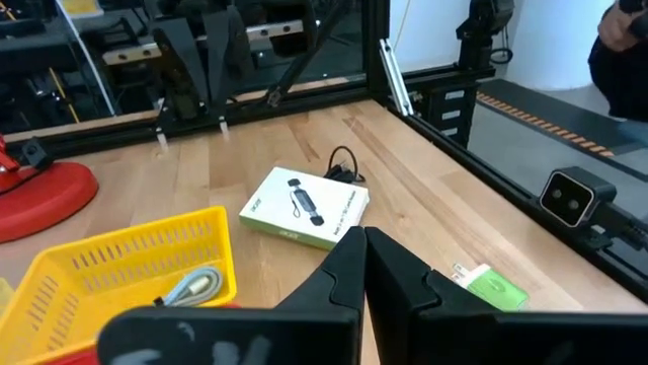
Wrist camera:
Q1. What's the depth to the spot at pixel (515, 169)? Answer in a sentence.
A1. In camera coordinates, the spot at pixel (515, 169) has a depth of 1852 mm.

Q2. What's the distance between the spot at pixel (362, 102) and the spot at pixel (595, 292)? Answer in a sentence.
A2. A string stretched from the spot at pixel (362, 102) to the spot at pixel (595, 292) would measure 498 mm.

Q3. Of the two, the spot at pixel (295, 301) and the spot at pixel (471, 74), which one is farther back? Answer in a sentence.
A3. Ranking the spot at pixel (295, 301) and the spot at pixel (471, 74) by depth, the farther comes out as the spot at pixel (471, 74).

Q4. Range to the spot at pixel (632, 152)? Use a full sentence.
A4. The distance from the camera to the spot at pixel (632, 152) comes out to 1913 mm.

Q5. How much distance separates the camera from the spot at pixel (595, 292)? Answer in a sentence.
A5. The spot at pixel (595, 292) lies at roughly 262 mm from the camera.

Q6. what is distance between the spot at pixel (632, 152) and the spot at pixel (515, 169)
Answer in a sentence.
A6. A string stretched from the spot at pixel (632, 152) to the spot at pixel (515, 169) would measure 736 mm.

